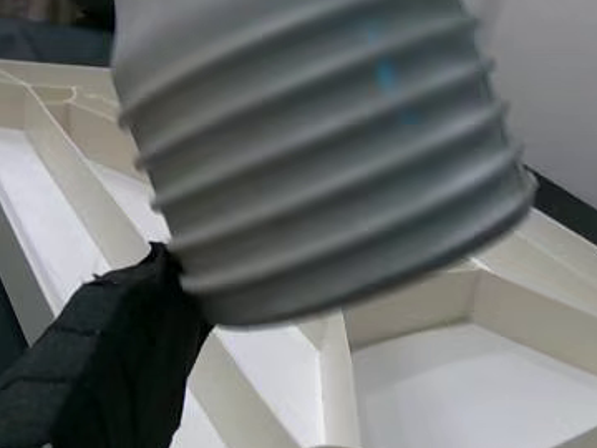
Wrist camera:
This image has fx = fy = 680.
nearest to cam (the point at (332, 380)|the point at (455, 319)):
the point at (332, 380)
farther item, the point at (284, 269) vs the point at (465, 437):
the point at (465, 437)
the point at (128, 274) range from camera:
3 inches
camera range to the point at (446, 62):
3 inches
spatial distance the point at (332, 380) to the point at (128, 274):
8 inches
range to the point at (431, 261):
3 inches
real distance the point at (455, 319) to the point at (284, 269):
12 inches
